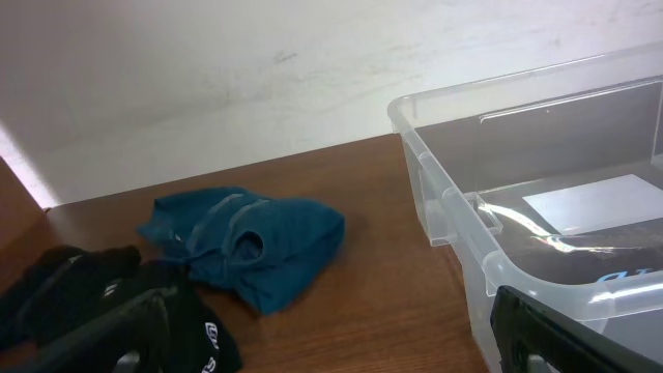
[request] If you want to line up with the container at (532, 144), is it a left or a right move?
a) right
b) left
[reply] a)
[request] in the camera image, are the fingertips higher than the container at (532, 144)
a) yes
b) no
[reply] b)
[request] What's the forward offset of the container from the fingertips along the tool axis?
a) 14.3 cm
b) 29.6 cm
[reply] b)
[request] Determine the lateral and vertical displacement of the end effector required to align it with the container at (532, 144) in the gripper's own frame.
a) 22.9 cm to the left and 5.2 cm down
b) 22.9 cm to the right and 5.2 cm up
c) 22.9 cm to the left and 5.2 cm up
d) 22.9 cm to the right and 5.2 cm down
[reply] d)
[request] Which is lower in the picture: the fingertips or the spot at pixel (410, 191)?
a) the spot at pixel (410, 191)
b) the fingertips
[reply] b)
